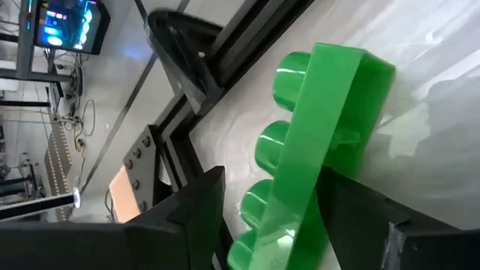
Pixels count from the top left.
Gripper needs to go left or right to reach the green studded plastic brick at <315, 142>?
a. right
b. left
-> a
